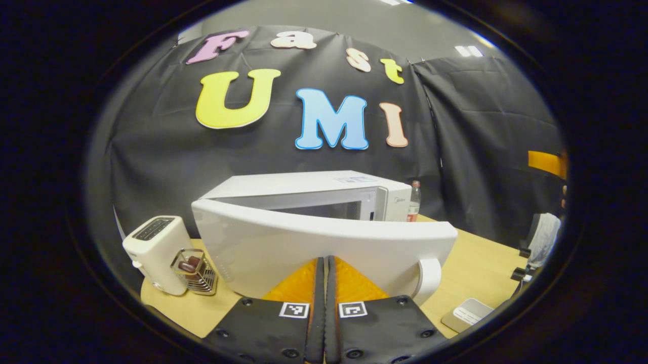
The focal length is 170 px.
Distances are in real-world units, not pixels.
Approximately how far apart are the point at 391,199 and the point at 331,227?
0.221 m

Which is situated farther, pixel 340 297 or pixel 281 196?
pixel 281 196

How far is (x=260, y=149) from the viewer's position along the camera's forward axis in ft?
1.912

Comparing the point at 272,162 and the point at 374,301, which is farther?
the point at 272,162

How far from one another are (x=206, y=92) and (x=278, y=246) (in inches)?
29.21

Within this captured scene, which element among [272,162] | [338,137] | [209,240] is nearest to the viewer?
[209,240]

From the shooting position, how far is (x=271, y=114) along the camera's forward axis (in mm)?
578

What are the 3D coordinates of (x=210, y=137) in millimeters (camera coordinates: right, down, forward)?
(-439, -205, 477)

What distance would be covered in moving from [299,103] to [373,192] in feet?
1.821

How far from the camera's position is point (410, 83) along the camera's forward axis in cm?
92.7

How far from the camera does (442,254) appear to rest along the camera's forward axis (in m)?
0.129

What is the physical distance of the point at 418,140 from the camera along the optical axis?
95.7cm

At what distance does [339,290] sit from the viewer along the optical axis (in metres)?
0.088

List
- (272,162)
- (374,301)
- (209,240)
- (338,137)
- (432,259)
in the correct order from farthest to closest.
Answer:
1. (338,137)
2. (272,162)
3. (209,240)
4. (432,259)
5. (374,301)

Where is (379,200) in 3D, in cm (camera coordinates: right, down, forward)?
(11.6, 3.8, 33.5)

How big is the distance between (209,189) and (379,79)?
1.174 meters

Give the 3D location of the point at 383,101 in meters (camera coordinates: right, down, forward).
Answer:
(0.355, -0.580, 0.818)

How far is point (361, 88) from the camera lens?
748 mm

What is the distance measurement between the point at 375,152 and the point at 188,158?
2.899ft

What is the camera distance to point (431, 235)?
0.130 meters

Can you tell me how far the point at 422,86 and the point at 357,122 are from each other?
94.4 cm

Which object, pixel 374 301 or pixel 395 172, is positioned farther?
pixel 395 172

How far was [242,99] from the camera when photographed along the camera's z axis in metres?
0.518
